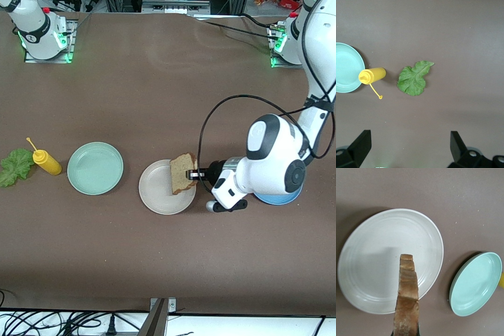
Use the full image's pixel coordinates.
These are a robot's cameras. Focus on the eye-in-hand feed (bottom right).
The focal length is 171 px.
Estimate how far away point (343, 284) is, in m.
0.27
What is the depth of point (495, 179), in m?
0.38
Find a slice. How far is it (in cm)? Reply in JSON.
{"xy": [407, 299], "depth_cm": 13.2}
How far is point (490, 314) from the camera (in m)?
0.66
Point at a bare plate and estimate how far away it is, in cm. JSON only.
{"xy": [377, 260], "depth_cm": 29.8}
